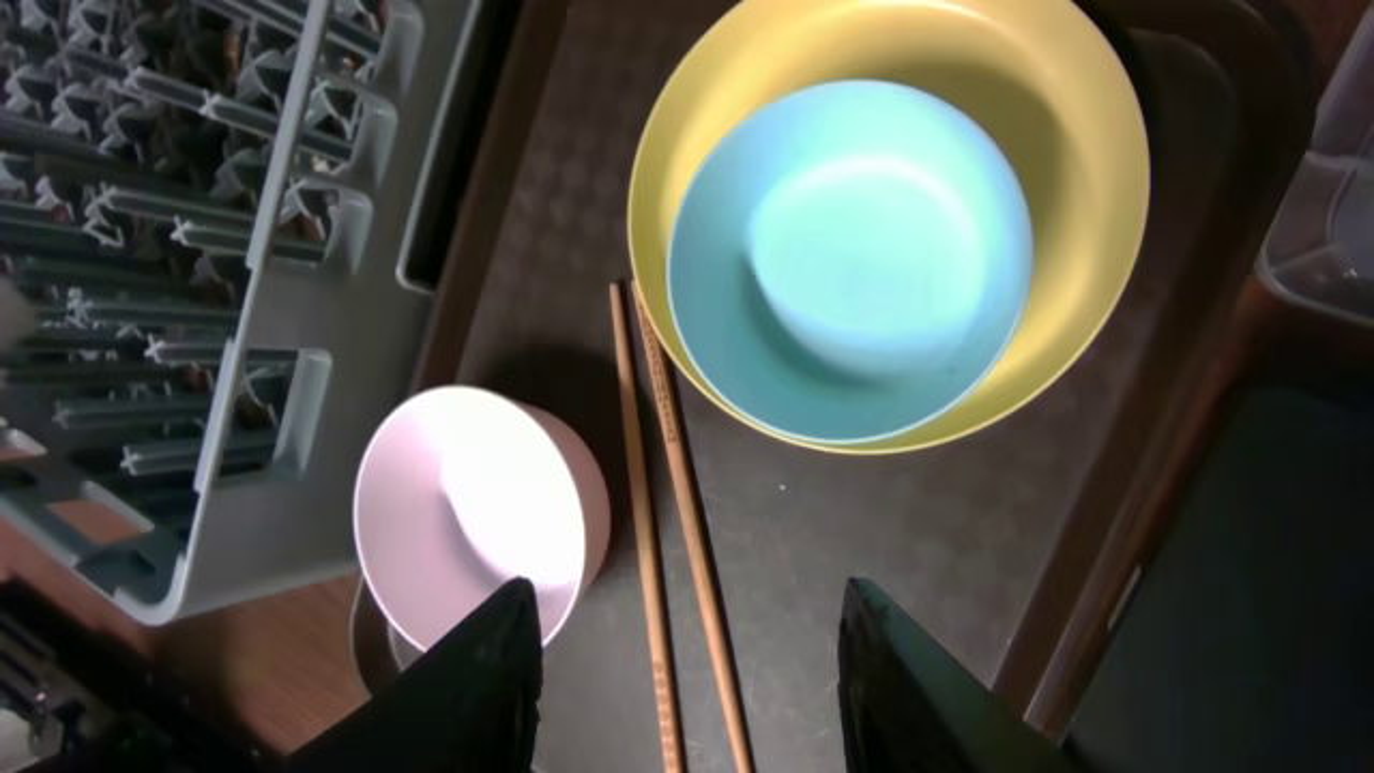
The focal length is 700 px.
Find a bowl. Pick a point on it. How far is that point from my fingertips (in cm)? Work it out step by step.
Where the fingertips would meet: at (679, 639), depth ≈ 9.5 cm
Bowl: at (851, 260), depth ≈ 27.5 cm
Forward = object depth − fingertip depth = 27.5 − 9.5 = 18.0 cm
Right of the fingertips ≈ 6.8 cm
Down from the fingertips ≈ -8.3 cm
Total distance = √(forward² + right² + down²) = √(18.0² + 6.8² + (-8.3)²) = 21.0 cm
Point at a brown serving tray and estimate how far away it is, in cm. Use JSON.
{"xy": [975, 518], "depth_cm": 26.3}
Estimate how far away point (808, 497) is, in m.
0.286
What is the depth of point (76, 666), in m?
0.444
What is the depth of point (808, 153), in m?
0.266
